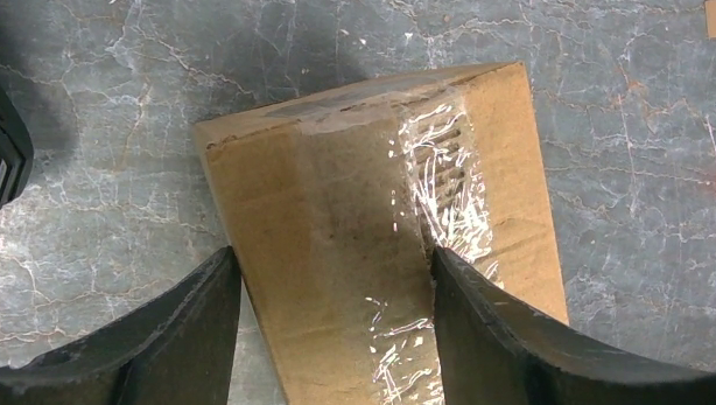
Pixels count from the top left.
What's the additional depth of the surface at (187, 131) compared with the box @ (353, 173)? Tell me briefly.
Roughly 9.6 centimeters farther from the camera.
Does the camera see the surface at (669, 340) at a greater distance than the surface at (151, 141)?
yes
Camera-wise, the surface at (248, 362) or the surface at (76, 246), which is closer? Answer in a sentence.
The surface at (76, 246) is closest.
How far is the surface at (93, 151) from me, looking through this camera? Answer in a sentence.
It's 21.5 centimeters away.
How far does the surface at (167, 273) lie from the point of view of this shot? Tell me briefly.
23.6 centimeters, roughly.
